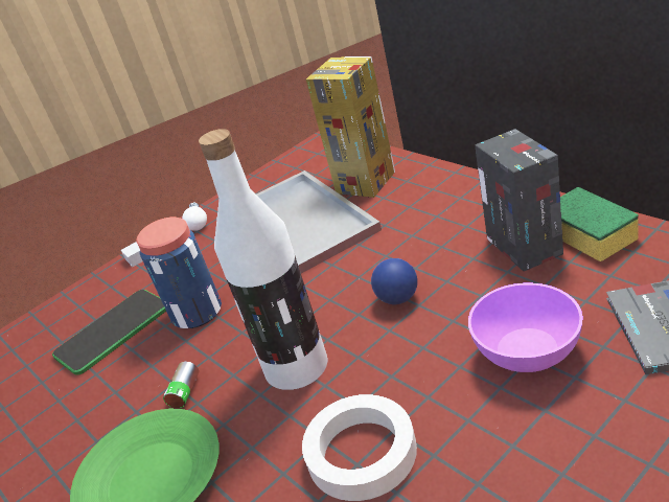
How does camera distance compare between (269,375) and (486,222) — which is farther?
(486,222)

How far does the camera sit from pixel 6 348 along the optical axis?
39.54 inches

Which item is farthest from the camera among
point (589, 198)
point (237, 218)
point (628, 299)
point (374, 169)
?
point (374, 169)

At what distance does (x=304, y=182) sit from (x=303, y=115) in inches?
70.47

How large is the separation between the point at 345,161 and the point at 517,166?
339 millimetres

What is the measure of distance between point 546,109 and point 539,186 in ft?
1.390

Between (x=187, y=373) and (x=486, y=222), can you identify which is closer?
(x=187, y=373)

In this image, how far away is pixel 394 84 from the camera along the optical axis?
144.7cm

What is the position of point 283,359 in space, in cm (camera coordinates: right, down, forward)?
(-5.5, 11.8, 78.6)

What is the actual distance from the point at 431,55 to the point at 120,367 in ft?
2.605

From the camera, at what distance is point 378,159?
1104mm

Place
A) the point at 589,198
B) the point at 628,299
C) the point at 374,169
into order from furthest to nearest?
the point at 374,169
the point at 589,198
the point at 628,299

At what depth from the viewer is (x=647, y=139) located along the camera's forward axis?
1.094 metres

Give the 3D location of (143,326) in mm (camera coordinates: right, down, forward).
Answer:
(-255, 101, 968)

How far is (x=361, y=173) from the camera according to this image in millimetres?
1090

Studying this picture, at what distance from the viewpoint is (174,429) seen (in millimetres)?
789

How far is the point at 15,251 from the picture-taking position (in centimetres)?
254.1

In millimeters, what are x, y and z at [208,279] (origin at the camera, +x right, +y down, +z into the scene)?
(-162, 37, 930)

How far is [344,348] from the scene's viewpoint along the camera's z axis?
0.848m

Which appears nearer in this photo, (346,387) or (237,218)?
(237,218)

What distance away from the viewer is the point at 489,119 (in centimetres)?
130.9

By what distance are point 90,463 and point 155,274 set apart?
23.7 centimetres

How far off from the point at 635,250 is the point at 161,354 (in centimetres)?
59.8
